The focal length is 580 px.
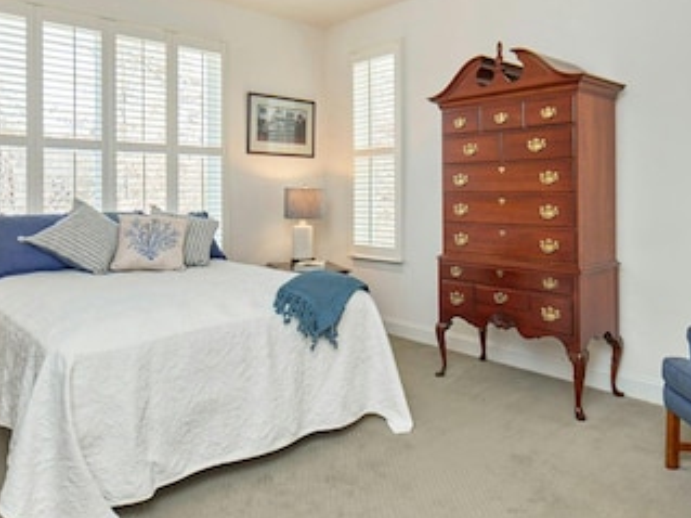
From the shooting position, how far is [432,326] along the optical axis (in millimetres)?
4566

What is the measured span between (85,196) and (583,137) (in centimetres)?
329

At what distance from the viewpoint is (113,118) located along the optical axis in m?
4.18

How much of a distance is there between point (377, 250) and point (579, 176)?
2181 mm

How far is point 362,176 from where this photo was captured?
500 centimetres

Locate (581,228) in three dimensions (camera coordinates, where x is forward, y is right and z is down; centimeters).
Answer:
(303, 127, -17)

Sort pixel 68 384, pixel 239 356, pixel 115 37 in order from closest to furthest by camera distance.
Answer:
pixel 68 384 < pixel 239 356 < pixel 115 37

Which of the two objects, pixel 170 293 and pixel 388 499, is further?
pixel 170 293

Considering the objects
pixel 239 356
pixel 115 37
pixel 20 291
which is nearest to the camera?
pixel 239 356

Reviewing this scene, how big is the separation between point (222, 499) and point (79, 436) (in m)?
0.59

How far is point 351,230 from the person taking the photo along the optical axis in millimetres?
5184

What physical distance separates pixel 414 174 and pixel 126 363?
289cm

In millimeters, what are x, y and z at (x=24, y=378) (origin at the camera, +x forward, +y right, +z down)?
(2357, -1213, 441)

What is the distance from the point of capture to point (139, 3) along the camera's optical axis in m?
4.22

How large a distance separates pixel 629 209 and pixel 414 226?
5.66 feet

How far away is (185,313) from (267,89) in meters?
2.96

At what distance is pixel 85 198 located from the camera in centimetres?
414

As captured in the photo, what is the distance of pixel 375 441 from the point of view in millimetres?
2859

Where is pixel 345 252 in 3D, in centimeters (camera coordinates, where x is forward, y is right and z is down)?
(525, 2, -8)

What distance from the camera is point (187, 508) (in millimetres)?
2323

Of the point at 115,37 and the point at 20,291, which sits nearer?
the point at 20,291

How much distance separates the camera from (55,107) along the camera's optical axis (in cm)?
396

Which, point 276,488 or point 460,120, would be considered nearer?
point 276,488
